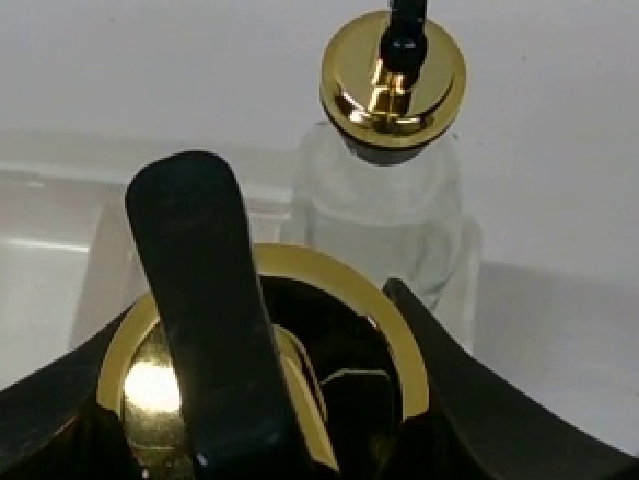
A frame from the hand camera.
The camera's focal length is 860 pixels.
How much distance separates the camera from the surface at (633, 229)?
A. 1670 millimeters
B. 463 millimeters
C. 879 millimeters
B. 463 millimeters
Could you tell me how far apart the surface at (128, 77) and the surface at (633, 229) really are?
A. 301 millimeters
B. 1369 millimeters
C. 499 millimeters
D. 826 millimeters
A. 301 millimeters
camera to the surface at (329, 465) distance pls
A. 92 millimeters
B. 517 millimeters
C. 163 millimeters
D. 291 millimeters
A. 92 millimeters
